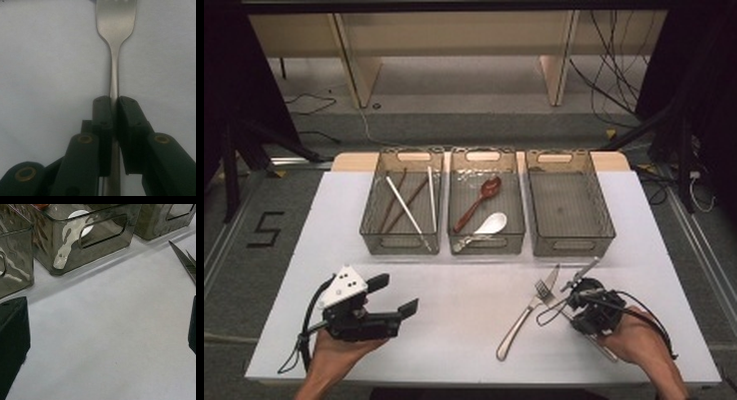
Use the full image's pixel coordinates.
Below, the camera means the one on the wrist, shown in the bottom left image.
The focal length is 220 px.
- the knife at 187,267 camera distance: 333 mm.
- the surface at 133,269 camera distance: 313 mm.
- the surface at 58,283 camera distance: 268 mm.
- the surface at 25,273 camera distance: 237 mm.
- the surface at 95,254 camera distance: 301 mm.
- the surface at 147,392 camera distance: 193 mm.
